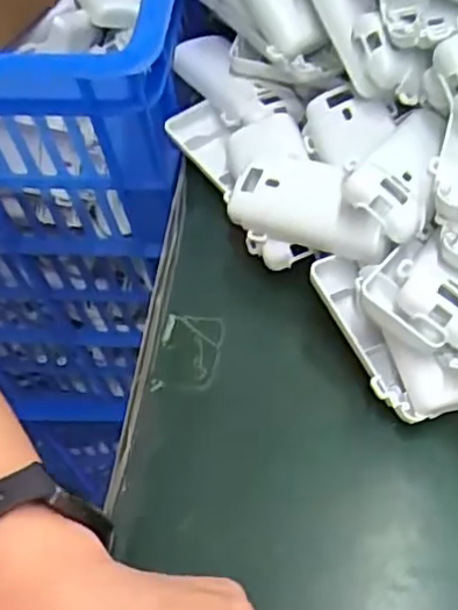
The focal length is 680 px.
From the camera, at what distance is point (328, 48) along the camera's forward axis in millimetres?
405

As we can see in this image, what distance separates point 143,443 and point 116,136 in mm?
198

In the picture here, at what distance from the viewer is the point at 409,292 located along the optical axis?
292 millimetres

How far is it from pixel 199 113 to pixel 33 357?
33.4cm

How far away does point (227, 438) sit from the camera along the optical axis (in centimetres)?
31.9

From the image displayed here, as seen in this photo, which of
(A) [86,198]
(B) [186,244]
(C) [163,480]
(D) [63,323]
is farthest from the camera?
(D) [63,323]

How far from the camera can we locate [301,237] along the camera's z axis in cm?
35.3

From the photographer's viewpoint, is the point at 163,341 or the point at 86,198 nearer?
the point at 163,341

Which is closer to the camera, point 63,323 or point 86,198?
point 86,198

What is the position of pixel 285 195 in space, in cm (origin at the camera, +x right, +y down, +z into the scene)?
(3.0, -5.5, 35.7)

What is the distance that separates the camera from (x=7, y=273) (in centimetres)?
58.2

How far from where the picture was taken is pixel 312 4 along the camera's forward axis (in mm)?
395

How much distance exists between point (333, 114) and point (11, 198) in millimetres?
243

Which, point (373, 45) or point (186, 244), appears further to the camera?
point (186, 244)

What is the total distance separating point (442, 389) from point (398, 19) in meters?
0.19

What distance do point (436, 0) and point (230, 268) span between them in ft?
0.56

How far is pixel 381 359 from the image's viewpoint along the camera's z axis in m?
0.33

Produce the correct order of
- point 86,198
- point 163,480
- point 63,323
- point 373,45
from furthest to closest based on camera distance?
point 63,323 → point 86,198 → point 373,45 → point 163,480

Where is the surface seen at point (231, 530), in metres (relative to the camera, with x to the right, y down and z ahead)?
(0.001, 0.101, 0.295)

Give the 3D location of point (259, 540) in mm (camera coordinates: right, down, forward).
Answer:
(13, 105, 291)

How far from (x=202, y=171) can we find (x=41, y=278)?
0.22 metres

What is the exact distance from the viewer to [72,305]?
0.61 meters

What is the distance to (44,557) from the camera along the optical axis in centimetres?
23.7
